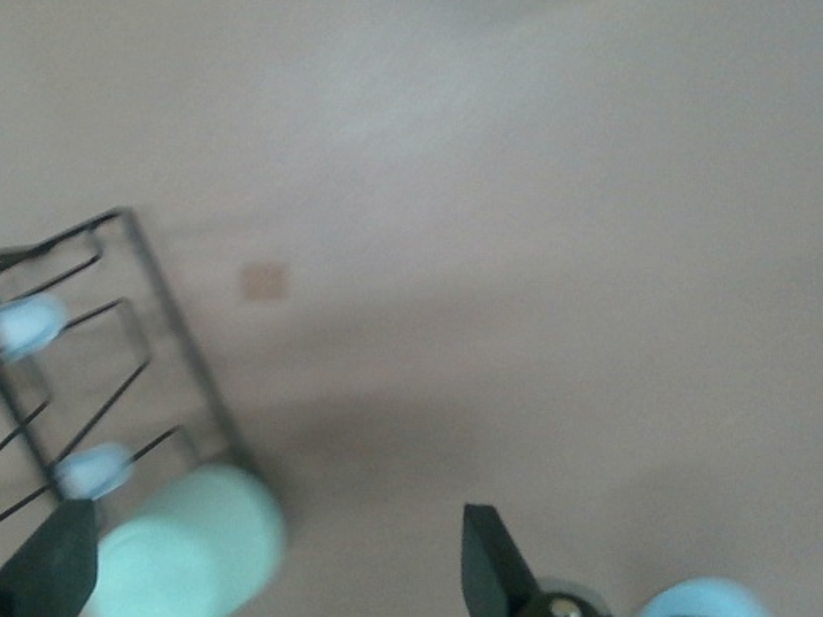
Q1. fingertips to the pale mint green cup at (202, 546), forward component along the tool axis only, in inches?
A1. Approximately 6.0 inches.

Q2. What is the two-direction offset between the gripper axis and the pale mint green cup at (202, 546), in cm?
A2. 5.3 centimeters left, 9.3 centimeters down.

